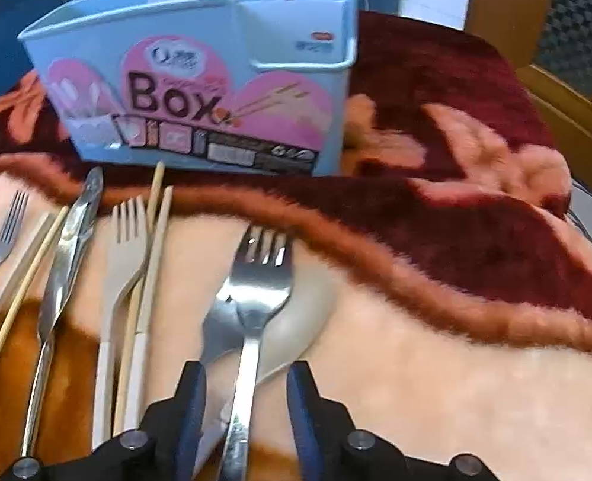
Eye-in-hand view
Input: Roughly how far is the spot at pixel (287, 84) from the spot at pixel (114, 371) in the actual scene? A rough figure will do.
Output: 153 mm
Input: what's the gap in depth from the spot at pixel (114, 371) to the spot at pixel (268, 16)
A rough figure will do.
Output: 47 mm
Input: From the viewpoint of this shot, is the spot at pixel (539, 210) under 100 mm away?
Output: No
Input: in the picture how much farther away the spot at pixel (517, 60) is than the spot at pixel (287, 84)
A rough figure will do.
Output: 838 mm
